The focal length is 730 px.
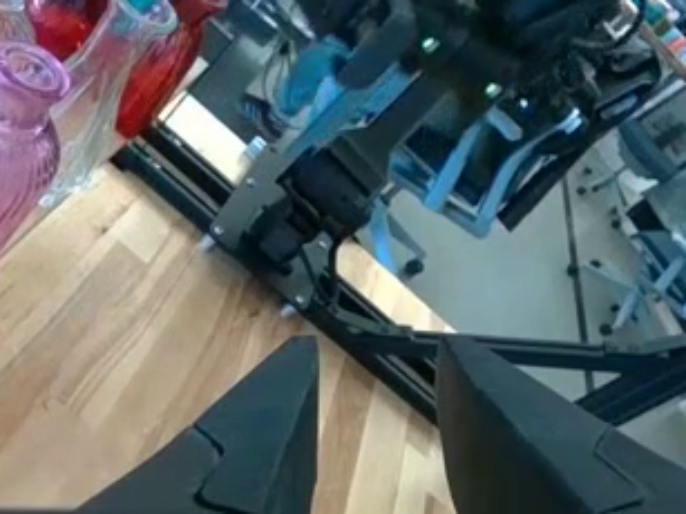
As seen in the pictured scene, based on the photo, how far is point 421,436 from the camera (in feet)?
2.569

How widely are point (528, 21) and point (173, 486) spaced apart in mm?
457

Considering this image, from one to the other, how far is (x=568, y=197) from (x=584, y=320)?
1.473 meters

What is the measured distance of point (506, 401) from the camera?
82 mm

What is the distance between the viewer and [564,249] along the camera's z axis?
4.711 meters

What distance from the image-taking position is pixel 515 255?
13.363ft

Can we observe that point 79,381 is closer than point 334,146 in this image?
Yes

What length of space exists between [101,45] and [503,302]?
11.057 feet

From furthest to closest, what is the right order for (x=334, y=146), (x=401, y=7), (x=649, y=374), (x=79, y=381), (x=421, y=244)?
1. (x=421, y=244)
2. (x=649, y=374)
3. (x=334, y=146)
4. (x=79, y=381)
5. (x=401, y=7)

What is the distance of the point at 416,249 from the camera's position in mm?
3283

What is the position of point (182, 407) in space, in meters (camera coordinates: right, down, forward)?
(-0.130, 0.121, 0.581)

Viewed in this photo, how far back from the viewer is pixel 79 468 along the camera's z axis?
19.27 inches

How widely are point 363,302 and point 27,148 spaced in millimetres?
555

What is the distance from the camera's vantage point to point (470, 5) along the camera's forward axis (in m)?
0.464

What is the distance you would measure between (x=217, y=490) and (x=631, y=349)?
732 millimetres

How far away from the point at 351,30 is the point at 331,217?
0.917 ft

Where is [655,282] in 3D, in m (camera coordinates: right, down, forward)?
(1.965, 0.159, 4.605)

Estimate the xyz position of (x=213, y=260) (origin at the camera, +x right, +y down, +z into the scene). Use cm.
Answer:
(-12.9, 0.3, 71.5)

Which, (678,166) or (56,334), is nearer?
(56,334)

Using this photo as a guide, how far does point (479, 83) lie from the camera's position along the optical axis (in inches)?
19.58

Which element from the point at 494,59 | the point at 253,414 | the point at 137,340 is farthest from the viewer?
the point at 137,340

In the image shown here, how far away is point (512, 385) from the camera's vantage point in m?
0.087

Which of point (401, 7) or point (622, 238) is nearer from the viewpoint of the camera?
point (401, 7)
